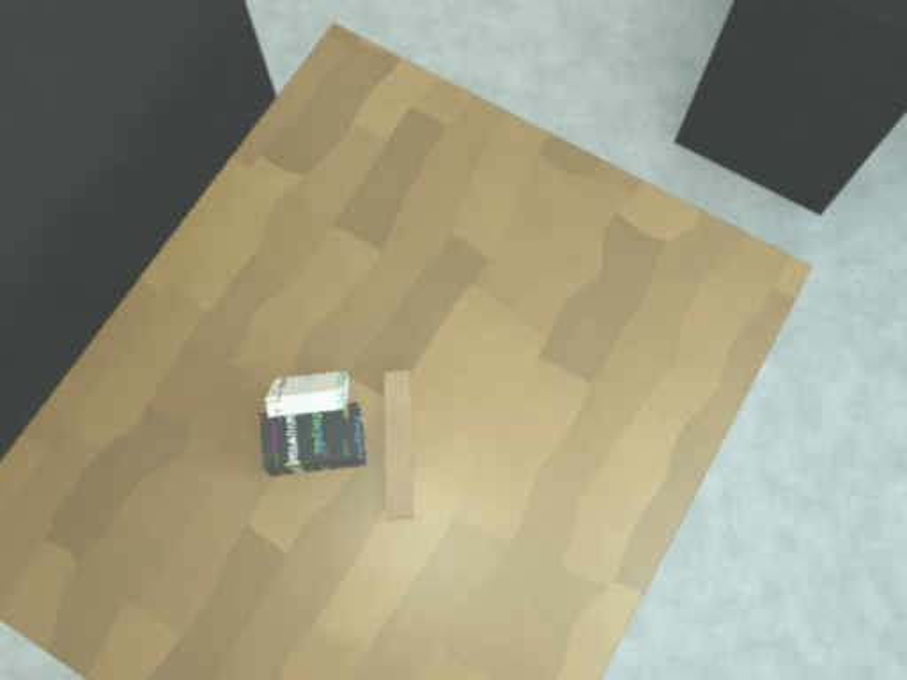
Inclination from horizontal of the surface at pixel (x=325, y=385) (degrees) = 56
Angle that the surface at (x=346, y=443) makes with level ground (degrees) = 0
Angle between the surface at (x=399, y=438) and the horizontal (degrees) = 0
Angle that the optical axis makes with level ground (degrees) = 71
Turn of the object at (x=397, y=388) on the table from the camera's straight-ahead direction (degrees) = 1
